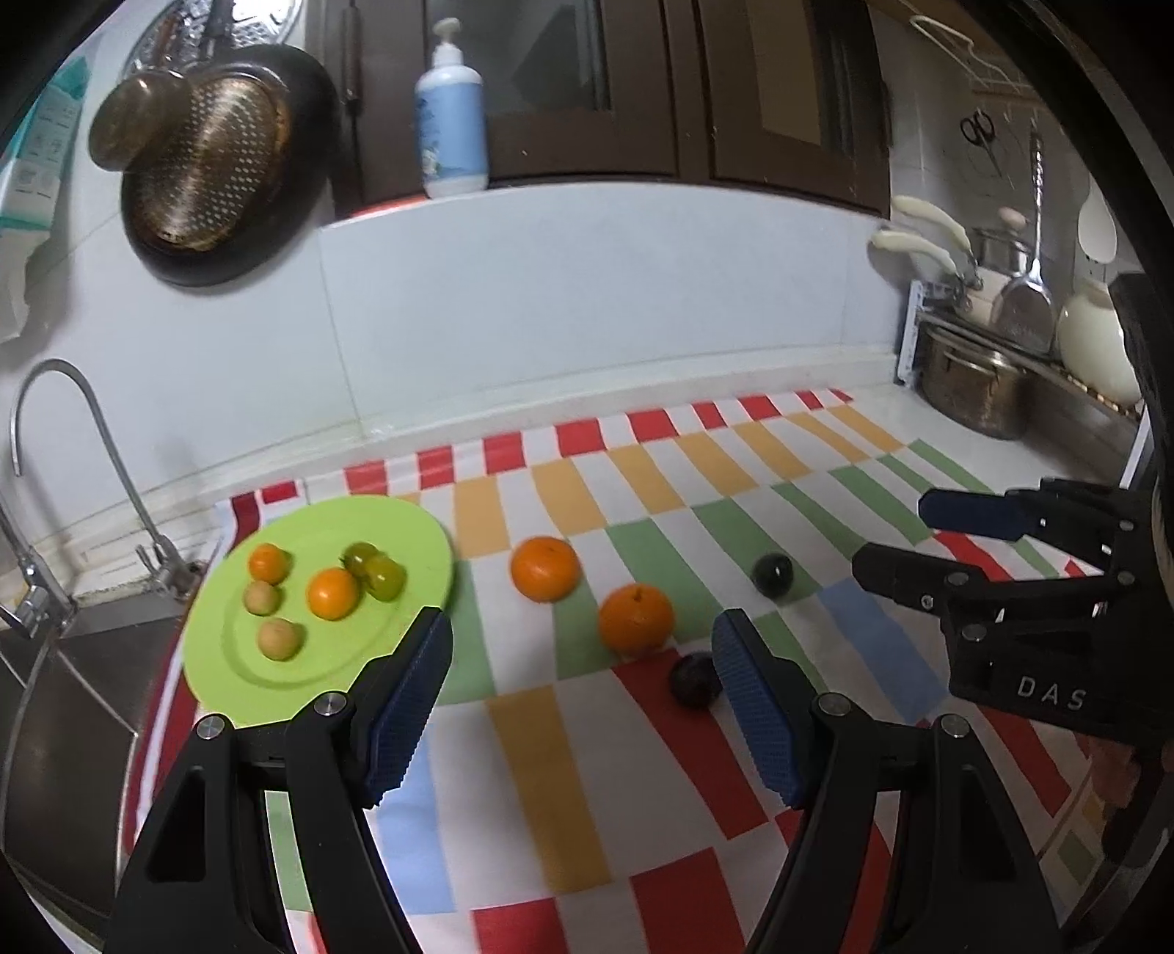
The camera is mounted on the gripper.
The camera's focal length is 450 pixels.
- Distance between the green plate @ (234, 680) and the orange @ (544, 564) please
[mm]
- About 216 mm.
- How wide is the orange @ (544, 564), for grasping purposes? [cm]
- That'd be about 4.1 cm.
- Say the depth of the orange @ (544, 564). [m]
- It's roughly 0.257 m from the lens.
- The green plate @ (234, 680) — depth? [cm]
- About 20.2 cm.
